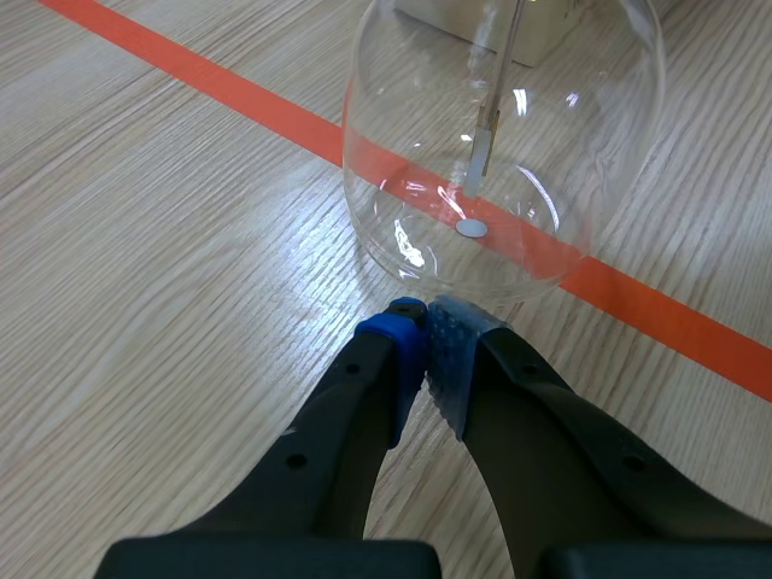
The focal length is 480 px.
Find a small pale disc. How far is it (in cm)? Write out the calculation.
Position in the image: (471, 228)
Endpoints: (456, 228), (486, 228)
Size in the image = 486 - 456 = 30 px
Real size ≈ 1.2 cm
Distance from the camera = focal length × real size / size in the image = 480 × 1.2 / 30 = 19.2 cm
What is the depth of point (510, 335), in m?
0.123
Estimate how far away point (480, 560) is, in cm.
13.3
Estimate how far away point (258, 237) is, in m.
0.187
